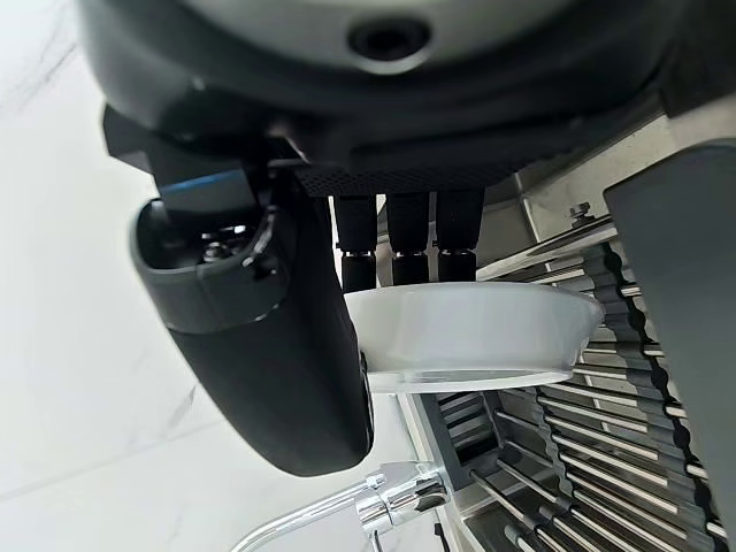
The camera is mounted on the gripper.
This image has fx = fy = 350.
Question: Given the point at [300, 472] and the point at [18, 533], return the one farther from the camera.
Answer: The point at [18, 533] is further away.

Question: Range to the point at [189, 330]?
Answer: The camera is 6.2 cm from the point at [189, 330].

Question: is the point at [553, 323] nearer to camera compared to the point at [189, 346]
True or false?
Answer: false

